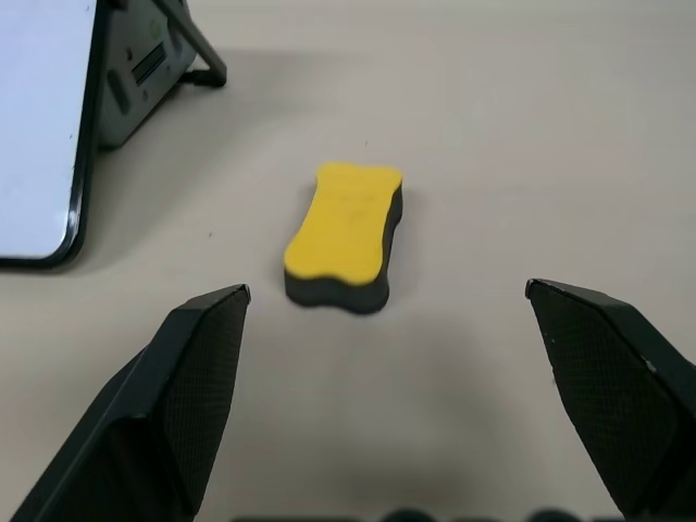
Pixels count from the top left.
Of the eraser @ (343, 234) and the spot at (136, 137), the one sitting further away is the spot at (136, 137).
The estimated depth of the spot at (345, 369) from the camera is five inches.
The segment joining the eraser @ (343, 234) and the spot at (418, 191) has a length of two inches.
